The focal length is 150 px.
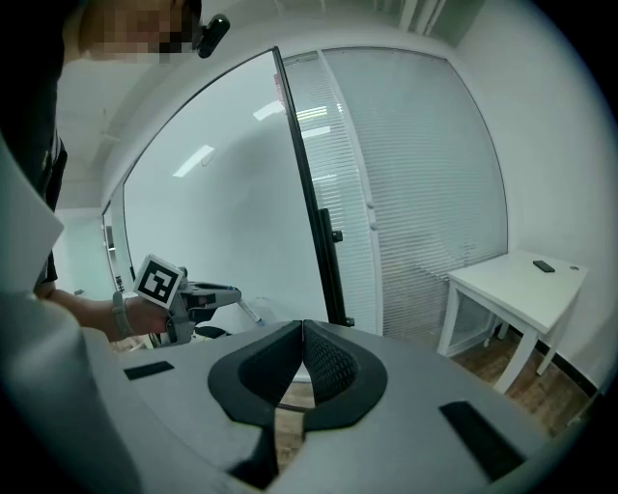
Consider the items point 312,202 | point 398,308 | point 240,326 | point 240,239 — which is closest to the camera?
point 312,202

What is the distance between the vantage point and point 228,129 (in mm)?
295

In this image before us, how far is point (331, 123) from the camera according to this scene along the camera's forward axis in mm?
623

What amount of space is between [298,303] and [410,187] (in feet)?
2.458

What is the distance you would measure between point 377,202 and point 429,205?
0.288m

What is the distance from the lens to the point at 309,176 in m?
0.275

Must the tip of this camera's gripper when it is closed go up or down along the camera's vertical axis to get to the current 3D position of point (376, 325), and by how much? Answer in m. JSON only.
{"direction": "down", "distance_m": 0.393}

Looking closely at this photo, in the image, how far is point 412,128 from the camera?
546 millimetres

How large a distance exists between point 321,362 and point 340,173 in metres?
0.747

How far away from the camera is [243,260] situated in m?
0.342

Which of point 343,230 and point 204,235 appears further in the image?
point 343,230

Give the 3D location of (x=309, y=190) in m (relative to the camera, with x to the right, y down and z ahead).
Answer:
(0.004, -0.114, 0.278)

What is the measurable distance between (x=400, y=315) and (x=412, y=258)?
0.350 meters

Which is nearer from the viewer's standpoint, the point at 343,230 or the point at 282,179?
the point at 282,179

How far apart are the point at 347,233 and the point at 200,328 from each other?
73.3 cm

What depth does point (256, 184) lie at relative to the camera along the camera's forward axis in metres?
0.302

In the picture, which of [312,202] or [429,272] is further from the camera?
[429,272]

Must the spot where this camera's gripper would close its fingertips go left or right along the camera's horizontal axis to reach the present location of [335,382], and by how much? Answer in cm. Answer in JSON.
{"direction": "right", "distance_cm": 2.1}

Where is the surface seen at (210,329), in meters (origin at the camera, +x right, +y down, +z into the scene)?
(-0.333, 0.279, 0.408)

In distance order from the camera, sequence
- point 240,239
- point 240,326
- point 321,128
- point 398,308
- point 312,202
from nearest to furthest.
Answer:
point 312,202
point 240,239
point 240,326
point 321,128
point 398,308

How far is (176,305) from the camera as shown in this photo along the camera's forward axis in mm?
185

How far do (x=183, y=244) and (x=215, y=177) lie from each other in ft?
0.816

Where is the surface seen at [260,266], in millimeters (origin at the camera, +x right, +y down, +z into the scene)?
(-111, 44, 334)

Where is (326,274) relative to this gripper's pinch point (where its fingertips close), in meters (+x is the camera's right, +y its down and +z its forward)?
(0.047, 0.001, 0.189)

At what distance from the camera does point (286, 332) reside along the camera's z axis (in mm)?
82

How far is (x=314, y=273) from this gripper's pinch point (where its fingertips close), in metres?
0.201

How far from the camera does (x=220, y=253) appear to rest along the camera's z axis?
1.173ft
